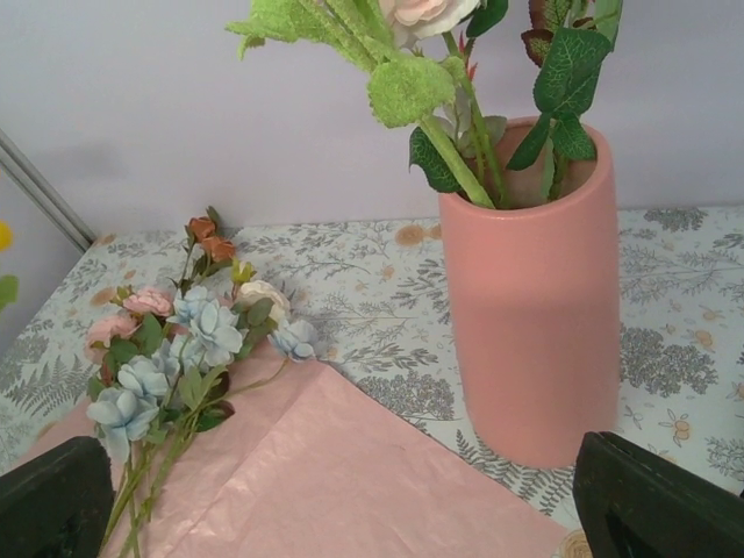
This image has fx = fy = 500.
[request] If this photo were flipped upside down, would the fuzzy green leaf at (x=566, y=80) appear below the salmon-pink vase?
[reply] Yes
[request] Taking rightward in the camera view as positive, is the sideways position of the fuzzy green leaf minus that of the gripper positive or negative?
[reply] Positive
